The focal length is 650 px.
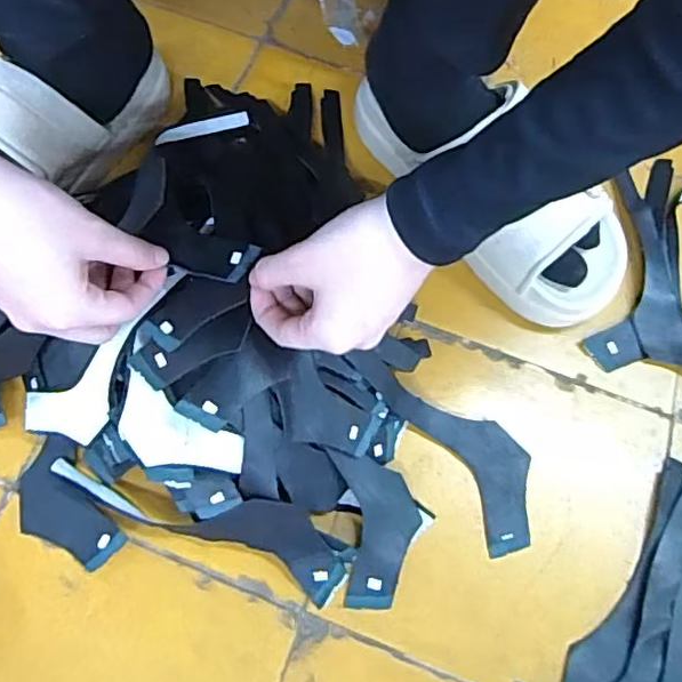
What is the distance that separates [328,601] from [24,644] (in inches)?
7.06

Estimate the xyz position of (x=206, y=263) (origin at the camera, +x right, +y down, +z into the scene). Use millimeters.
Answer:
(-83, -49, 398)

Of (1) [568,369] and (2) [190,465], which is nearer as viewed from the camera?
(2) [190,465]

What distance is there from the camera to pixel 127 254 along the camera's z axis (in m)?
0.36

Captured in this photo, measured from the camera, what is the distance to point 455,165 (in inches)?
11.45

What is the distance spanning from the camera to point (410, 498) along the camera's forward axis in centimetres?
44.7

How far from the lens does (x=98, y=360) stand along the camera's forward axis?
0.40m

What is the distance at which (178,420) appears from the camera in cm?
39.1

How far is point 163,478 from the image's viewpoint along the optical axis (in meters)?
0.39

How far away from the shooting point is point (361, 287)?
0.32 m

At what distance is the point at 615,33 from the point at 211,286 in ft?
0.83

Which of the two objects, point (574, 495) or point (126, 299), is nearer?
point (126, 299)

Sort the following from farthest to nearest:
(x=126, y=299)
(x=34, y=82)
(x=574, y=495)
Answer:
1. (x=574, y=495)
2. (x=34, y=82)
3. (x=126, y=299)

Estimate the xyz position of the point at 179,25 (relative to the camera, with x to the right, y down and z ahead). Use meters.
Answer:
(-0.142, -0.278, 0.539)

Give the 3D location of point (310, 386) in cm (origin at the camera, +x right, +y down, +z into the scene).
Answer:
(-1.9, 2.6, 41.1)

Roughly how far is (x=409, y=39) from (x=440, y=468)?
0.28 meters

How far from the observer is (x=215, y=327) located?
0.39m

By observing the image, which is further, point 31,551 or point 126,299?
point 31,551

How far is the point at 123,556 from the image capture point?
0.43 m

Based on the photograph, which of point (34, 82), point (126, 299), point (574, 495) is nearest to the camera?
point (126, 299)

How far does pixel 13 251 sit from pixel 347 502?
0.26 meters

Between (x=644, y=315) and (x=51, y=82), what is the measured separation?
17.55 inches

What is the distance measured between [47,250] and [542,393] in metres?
0.34
